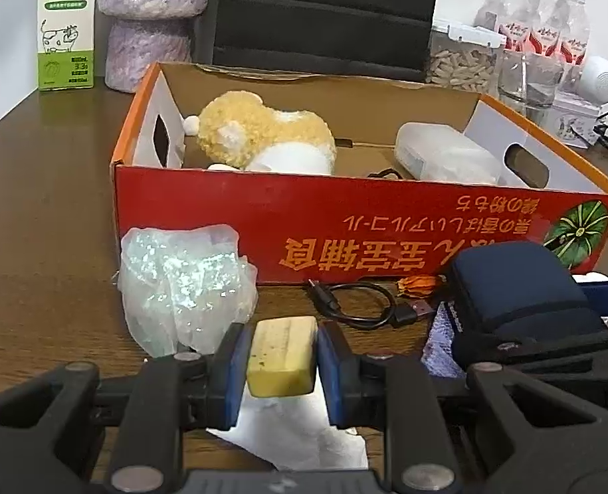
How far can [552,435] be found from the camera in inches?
2.64

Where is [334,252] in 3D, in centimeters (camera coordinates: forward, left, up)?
(27.4, -1.7, -0.3)

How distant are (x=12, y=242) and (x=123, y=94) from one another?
33.6 cm

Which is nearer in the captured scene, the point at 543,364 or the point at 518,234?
the point at 543,364

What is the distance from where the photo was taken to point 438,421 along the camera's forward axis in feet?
0.253

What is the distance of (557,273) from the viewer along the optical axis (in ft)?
0.823

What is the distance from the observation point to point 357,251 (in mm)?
276

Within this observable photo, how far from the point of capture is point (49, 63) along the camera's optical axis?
0.526 meters

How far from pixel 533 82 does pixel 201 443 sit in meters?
0.650

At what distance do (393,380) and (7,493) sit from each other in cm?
7.0

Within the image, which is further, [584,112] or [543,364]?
[584,112]

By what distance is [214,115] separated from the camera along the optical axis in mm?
348

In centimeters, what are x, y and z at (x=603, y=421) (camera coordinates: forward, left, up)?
(6.9, -5.0, -3.0)

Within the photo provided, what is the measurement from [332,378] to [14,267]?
236 mm

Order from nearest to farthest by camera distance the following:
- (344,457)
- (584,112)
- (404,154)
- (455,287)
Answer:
1. (344,457)
2. (455,287)
3. (404,154)
4. (584,112)

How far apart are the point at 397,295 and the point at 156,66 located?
0.920ft

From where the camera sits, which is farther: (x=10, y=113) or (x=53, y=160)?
(x=10, y=113)

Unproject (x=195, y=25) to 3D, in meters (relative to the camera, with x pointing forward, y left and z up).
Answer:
(0.568, 0.136, 0.277)

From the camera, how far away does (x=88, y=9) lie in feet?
1.672

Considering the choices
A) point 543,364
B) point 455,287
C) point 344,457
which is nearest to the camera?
point 543,364

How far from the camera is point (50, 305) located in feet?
0.792

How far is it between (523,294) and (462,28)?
459mm

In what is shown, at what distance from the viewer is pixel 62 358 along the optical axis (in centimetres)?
21.3
